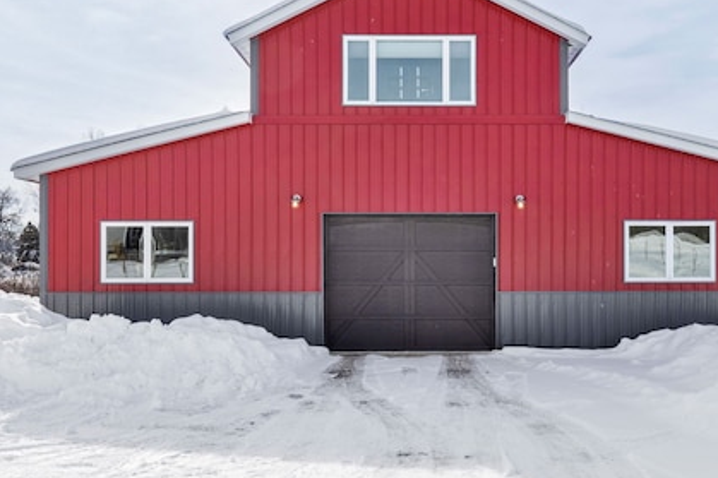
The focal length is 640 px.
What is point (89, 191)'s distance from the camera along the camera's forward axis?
11053 mm

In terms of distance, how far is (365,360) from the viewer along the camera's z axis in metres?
10.2

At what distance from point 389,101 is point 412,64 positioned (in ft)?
2.62

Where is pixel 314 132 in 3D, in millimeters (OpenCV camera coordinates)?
(-746, -1808, 10852)

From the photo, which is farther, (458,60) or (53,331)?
(458,60)

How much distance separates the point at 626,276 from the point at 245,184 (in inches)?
261

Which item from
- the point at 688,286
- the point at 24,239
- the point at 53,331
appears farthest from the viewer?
the point at 24,239

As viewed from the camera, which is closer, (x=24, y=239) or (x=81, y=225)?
(x=81, y=225)

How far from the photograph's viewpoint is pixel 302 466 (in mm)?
5474

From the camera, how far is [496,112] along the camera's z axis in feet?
35.1

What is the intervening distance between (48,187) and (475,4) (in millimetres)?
7852

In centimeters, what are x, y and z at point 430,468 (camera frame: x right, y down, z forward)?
(60, 187, 531)

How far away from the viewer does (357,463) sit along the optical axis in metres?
5.52

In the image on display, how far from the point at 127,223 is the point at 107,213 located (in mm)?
374

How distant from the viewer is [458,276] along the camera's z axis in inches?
430

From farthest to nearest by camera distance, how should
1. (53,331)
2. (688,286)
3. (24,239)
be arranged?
(24,239) → (688,286) → (53,331)

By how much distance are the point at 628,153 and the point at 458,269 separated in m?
3.52

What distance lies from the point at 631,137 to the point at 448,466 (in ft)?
24.2

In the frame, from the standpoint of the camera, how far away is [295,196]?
35.5ft

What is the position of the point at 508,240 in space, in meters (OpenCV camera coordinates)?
(2.53, 0.03, 10.71)

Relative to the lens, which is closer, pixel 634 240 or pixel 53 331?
pixel 53 331

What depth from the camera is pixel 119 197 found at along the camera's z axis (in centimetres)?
1102

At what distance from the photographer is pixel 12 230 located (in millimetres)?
51677
